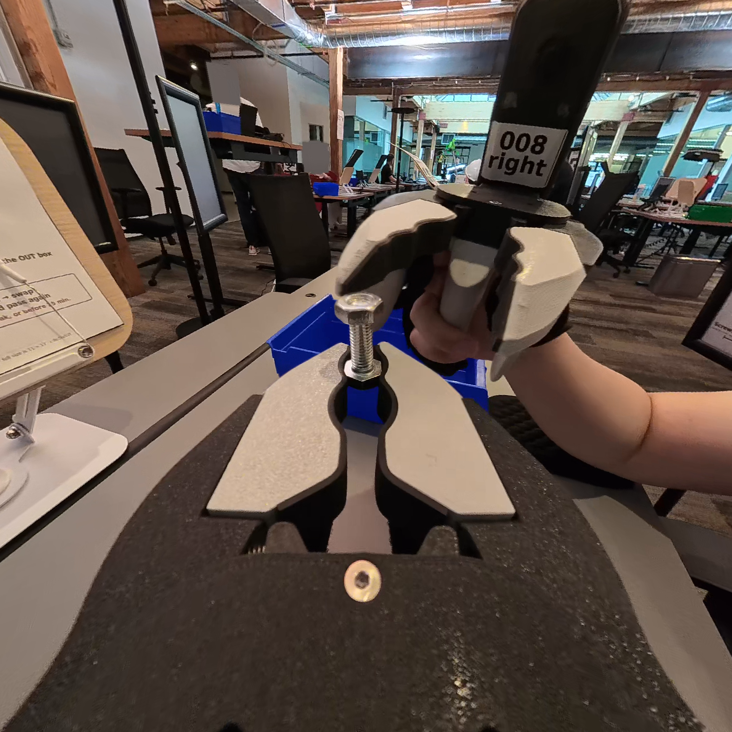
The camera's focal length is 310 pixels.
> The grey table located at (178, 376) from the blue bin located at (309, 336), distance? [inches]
Somewhere around 8.7 inches.
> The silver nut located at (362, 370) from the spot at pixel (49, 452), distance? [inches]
Somewhere around 17.7 inches.
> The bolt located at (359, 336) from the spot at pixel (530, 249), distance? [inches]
Somewhere around 3.0 inches.
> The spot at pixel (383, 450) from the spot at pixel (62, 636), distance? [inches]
Somewhere around 12.6 inches.
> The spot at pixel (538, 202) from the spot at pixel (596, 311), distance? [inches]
Somewhere around 133.8 inches.
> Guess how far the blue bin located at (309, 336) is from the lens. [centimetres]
Maybe 51.0 centimetres.
